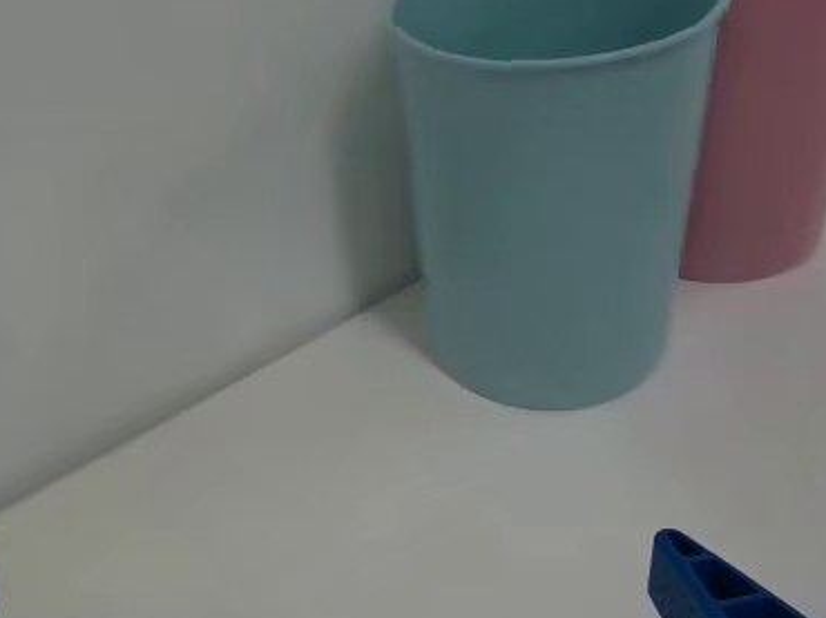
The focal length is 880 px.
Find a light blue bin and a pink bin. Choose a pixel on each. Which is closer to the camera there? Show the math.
Light blue bin: at (554, 137), depth ≈ 39.3 cm
Pink bin: at (789, 76), depth ≈ 47.5 cm
Compare the depths: 39.3 < 47.5
Closer: light blue bin
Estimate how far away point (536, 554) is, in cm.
43.1
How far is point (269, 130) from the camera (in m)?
0.506
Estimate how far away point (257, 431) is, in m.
0.537
